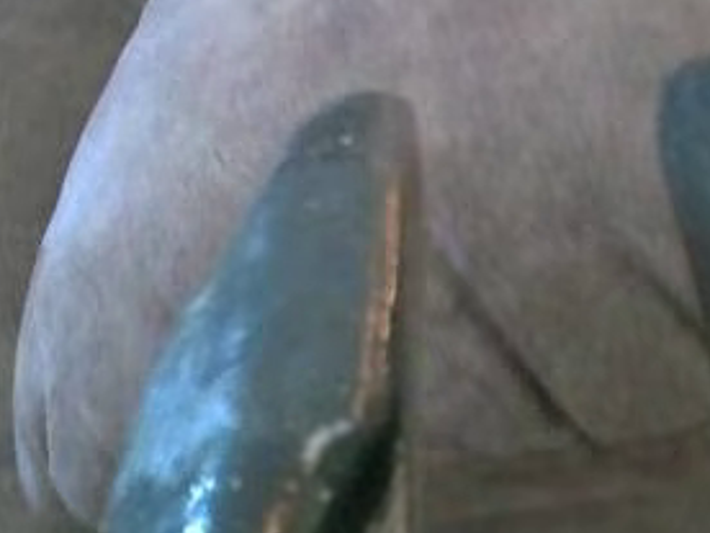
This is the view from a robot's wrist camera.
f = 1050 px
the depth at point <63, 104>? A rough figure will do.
0.39 metres.

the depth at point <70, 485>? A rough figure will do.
0.26 metres.

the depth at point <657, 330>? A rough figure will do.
0.20 metres.

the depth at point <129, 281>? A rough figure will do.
0.24 metres.

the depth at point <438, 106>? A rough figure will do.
0.21 metres.

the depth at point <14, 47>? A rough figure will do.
0.41 metres.

